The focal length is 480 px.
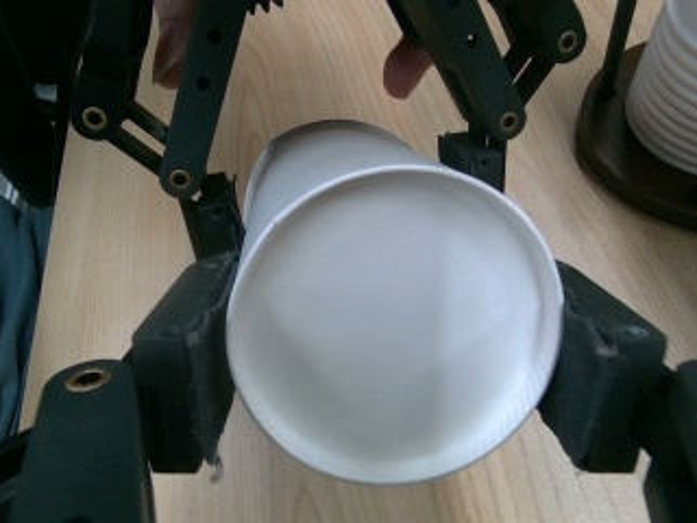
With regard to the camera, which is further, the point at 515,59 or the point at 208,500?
the point at 208,500

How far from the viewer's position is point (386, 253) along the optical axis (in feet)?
0.249

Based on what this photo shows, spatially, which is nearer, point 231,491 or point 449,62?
point 449,62

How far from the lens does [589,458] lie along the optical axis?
0.076 m

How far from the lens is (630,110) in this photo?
0.668 feet

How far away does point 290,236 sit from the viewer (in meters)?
0.074

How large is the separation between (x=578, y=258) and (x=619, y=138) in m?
0.057

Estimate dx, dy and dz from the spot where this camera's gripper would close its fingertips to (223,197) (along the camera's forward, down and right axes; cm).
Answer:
(0.7, -2.3, -3.8)

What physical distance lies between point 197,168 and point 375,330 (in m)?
0.063

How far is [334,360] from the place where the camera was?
7.9 centimetres

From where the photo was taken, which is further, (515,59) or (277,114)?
(277,114)

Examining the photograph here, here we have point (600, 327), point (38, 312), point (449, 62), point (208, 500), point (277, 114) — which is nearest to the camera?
point (600, 327)

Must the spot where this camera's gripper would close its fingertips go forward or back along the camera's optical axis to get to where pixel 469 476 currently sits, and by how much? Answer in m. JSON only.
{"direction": "forward", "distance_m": 0.052}

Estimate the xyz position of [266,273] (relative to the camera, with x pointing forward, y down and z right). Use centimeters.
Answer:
(7.5, 0.2, -1.3)

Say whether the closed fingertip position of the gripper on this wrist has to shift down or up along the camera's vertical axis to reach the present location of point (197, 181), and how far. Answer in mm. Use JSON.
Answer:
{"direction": "up", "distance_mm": 26}

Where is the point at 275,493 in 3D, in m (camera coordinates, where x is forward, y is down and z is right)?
(0.173, 0.086, -0.027)

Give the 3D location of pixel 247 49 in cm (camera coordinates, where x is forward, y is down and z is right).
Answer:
(30.9, -14.0, -6.7)

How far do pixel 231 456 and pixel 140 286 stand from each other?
9.9 centimetres

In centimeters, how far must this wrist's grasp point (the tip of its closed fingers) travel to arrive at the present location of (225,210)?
4.2

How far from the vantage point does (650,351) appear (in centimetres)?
7.0

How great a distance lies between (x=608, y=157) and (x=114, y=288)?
237 mm

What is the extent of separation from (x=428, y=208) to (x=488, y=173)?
62mm

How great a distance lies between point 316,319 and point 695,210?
17.6 cm

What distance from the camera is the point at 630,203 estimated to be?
20.0cm

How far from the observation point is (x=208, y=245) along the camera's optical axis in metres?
0.120

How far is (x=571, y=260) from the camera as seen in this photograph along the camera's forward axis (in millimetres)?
195

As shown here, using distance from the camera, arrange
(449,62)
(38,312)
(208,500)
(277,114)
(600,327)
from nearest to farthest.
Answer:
(600,327) → (449,62) → (208,500) → (38,312) → (277,114)
